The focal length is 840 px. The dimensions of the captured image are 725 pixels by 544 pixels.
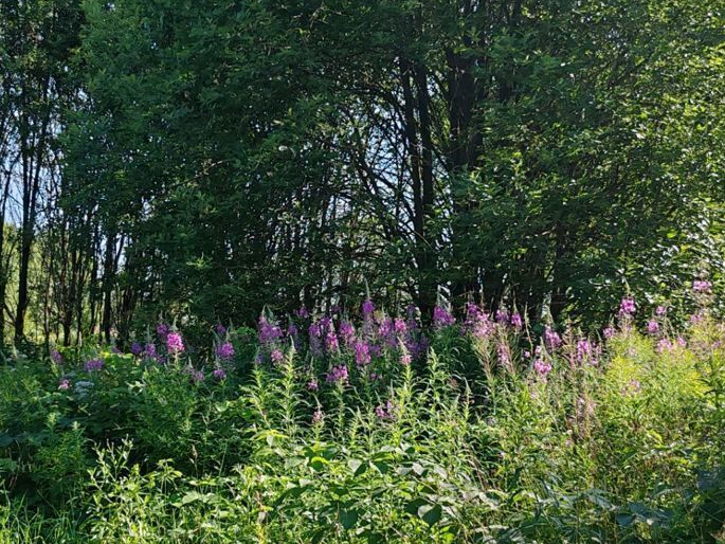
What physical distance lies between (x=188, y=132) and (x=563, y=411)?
667cm

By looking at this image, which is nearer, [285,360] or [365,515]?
[365,515]

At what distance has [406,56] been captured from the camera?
10.2 m

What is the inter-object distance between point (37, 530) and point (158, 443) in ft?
2.91

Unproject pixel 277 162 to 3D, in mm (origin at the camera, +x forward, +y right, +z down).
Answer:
(9638, -976, -1250)

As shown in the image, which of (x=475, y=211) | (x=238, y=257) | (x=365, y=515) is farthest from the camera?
(x=238, y=257)

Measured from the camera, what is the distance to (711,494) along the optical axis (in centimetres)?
288

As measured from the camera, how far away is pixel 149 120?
33.0ft

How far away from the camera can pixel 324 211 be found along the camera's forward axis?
35.3 ft

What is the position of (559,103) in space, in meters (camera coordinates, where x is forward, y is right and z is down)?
(8.78, 2.01, -1.72)

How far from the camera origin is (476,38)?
9.93 m

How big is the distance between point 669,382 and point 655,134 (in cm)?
443

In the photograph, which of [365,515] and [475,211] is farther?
[475,211]

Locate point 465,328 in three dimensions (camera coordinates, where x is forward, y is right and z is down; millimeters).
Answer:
(7026, 844, 472)

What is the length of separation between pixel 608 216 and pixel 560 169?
2.19 feet

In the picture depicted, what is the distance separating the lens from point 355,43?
1034 cm

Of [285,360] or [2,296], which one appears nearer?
[285,360]

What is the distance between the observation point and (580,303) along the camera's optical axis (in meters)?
8.44

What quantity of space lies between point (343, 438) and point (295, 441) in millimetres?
303

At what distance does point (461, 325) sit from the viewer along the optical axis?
7352mm

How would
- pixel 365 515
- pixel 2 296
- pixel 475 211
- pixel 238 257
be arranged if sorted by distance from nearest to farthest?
pixel 365 515 → pixel 475 211 → pixel 238 257 → pixel 2 296

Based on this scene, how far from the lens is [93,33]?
39.9ft

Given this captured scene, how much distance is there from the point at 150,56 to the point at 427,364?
243 inches
